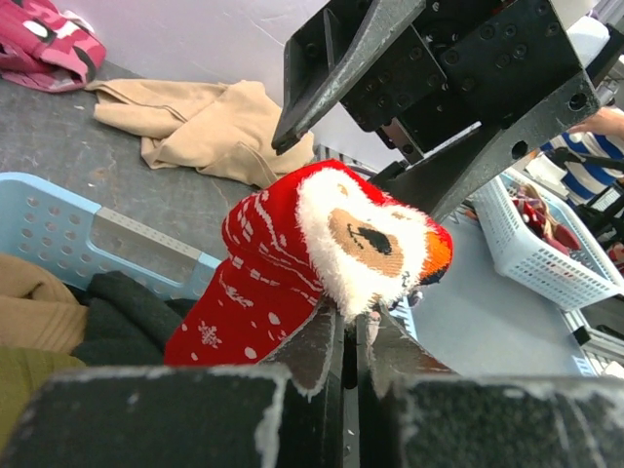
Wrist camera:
For this image, is pixel 544,251 less than 1 m away from the camera?
=> Yes.
For this image, is pixel 398,125 less than 0.35 m away from the camera?
=> Yes.
For this image, is pixel 427,245 less than 0.24 m away from the camera?
=> Yes.
For this image, is pixel 452,99 less than 0.34 m away from the camera?
=> Yes.
